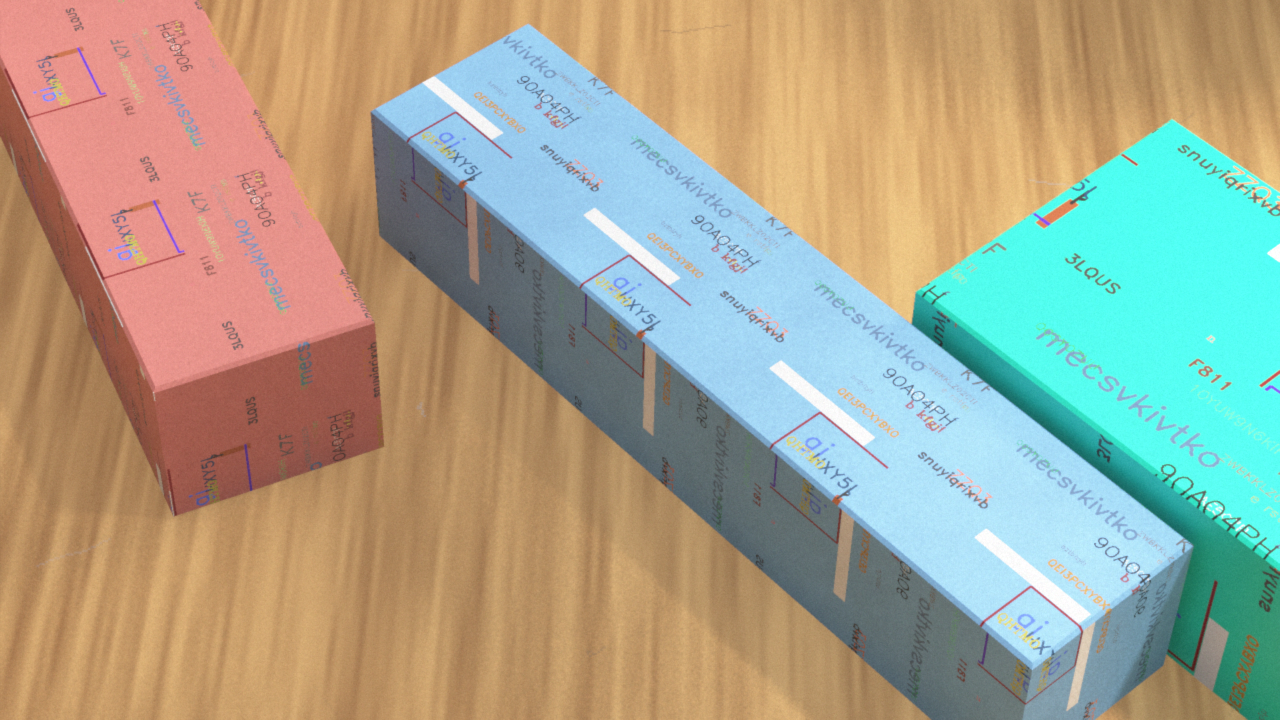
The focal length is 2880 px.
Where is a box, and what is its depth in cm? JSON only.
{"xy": [776, 394], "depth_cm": 57.2}
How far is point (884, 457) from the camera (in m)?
0.562
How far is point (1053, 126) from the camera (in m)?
0.685
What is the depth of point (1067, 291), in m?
0.583
